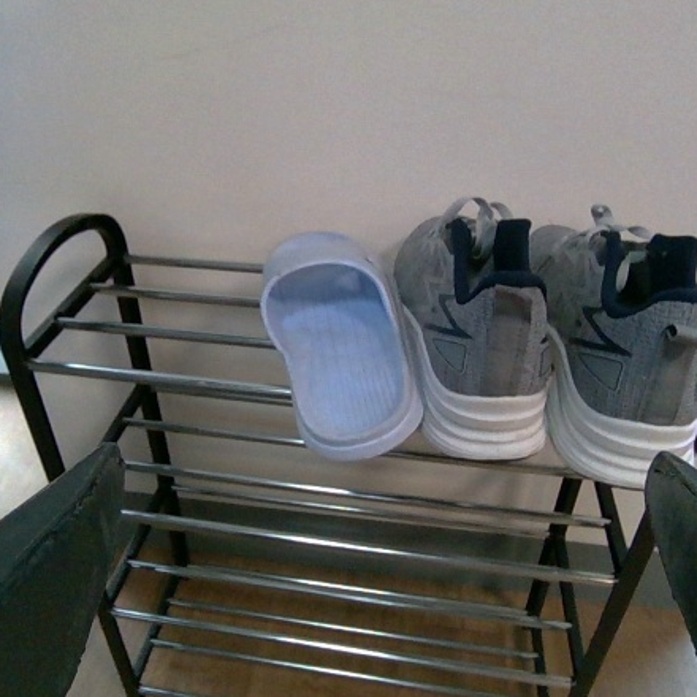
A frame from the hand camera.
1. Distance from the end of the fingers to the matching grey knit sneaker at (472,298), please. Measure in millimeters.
Approx. 263 millimeters
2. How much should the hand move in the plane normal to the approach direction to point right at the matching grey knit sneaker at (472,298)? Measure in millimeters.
Right: 68 millimeters, down: 93 millimeters
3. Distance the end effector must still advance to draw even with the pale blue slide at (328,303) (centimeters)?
Approx. 36.6 centimeters
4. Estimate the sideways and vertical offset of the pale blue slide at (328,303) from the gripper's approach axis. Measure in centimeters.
Left: 1.4 centimeters, down: 16.5 centimeters
